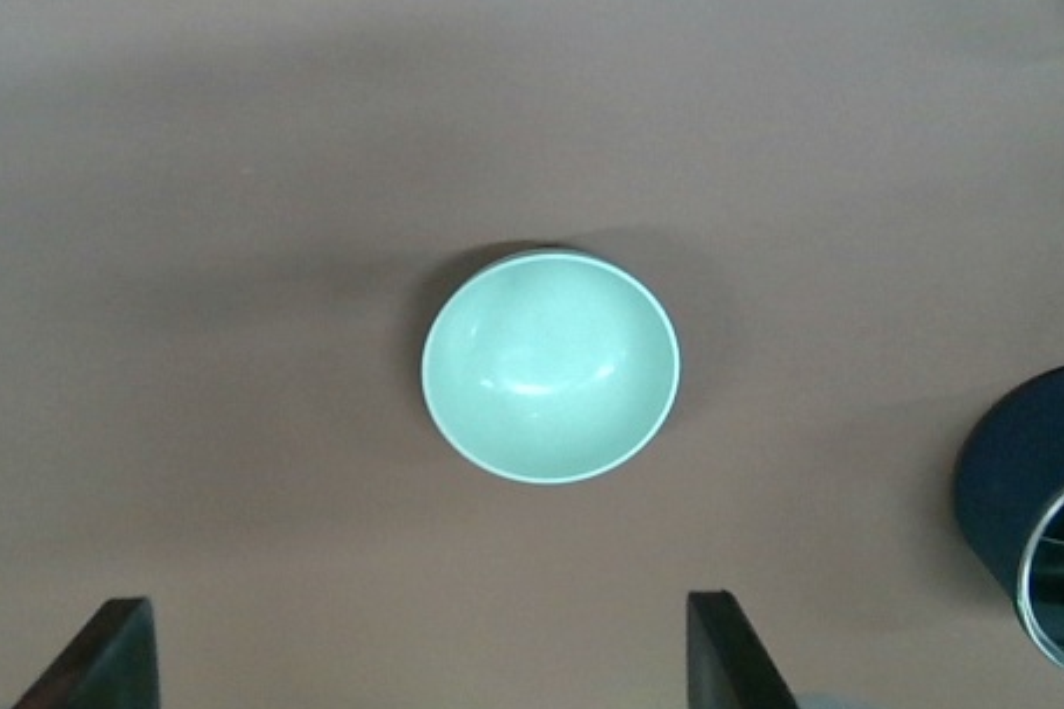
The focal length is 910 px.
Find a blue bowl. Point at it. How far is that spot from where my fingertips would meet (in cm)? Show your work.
Where the fingertips would meet: pixel (424, 605), depth ≈ 16.4 cm
Blue bowl: pixel (554, 353), depth ≈ 52.1 cm
Forward = object depth - fingertip depth = 52.1 - 16.4 = 35.7 cm
Right of the fingertips ≈ 5.1 cm
Down from the fingertips ≈ -1.6 cm
Distance = √(forward² + right² + down²) = √(35.7² + 5.1² + (-1.6)²) = 36.1 cm
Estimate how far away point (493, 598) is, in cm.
59.2
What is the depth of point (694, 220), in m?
0.500
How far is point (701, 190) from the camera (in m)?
0.494
